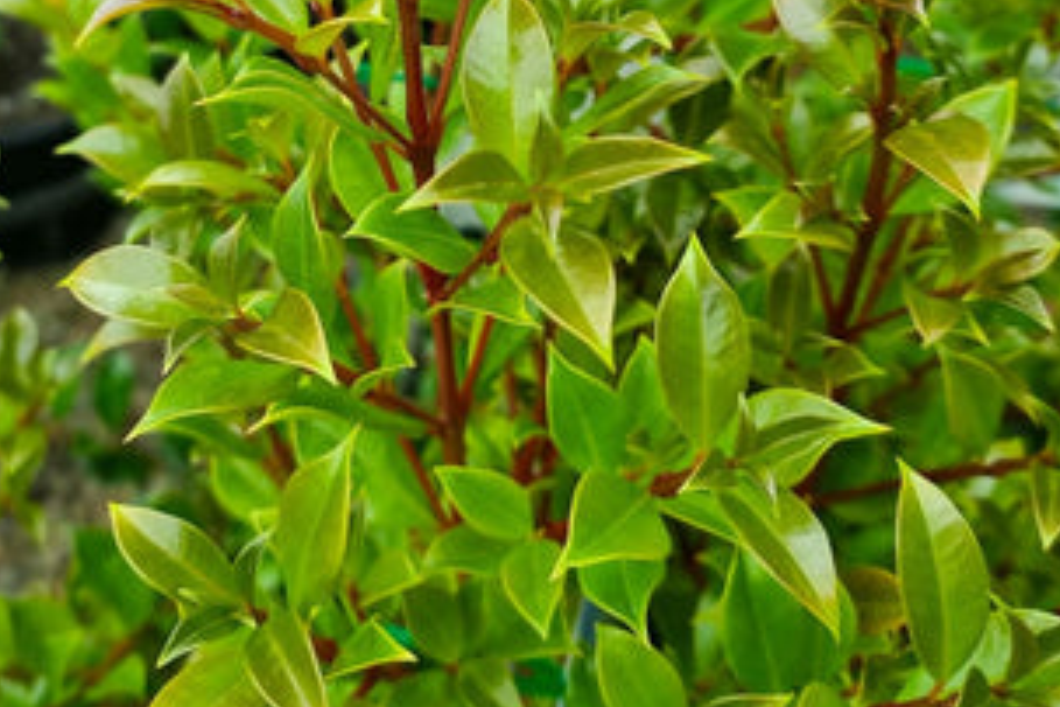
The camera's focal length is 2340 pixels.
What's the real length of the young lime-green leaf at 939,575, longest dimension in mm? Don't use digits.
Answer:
forty-five millimetres
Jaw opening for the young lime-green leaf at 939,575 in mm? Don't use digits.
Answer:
nineteen millimetres
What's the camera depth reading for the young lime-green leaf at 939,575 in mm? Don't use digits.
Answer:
five hundred three millimetres
